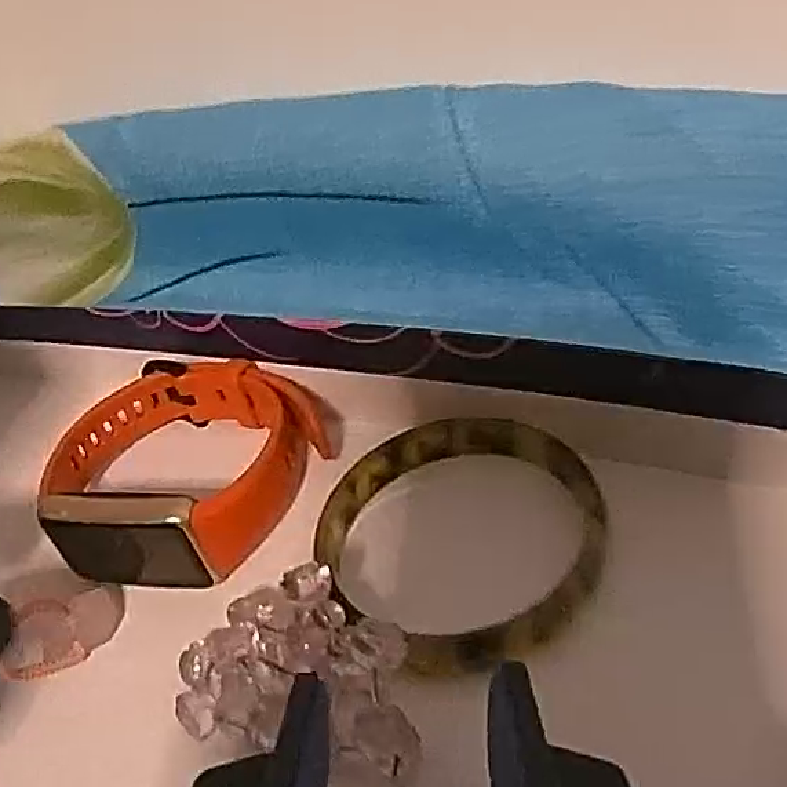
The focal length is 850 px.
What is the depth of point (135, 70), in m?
0.28
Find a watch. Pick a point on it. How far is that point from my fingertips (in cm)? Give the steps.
Where the fingertips would meet: pixel (410, 722), depth ≈ 12.9 cm
Watch: pixel (134, 539), depth ≈ 17.8 cm
Forward = object depth − fingertip depth = 17.8 − 12.9 = 4.9 cm
Right of the fingertips ≈ -6.0 cm
Down from the fingertips ≈ -2.6 cm
Straight-line distance = √(forward² + right² + down²) = √(4.9² + (-6.0)² + (-2.6)²) = 8.2 cm
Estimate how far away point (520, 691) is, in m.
0.11
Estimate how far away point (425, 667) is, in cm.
15.8
